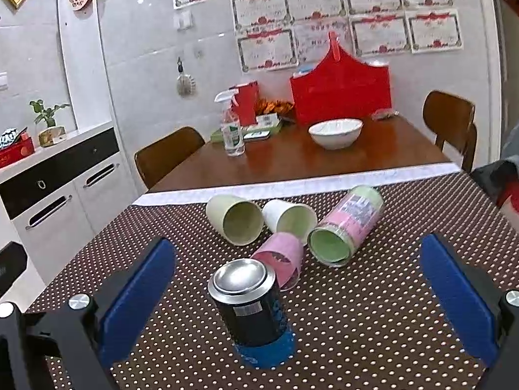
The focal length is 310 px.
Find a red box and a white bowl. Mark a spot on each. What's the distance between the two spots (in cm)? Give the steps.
Red box: pixel (344, 88), depth ≈ 124.7 cm
White bowl: pixel (338, 133), depth ≈ 89.2 cm
Gap in the image plane ≈ 21.9 cm
Depth gap = 124.7 - 89.2 = 35.5 cm
Distance = √(gap in the image plane² + depth gap²) = √(21.9² + 35.5²) = 41.7 cm
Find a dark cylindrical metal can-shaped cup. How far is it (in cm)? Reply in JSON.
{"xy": [245, 290], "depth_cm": 24.3}
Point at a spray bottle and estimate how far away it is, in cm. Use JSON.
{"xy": [231, 124], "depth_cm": 101.7}
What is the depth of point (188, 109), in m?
1.554
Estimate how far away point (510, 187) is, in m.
0.660
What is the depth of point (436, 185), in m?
0.594
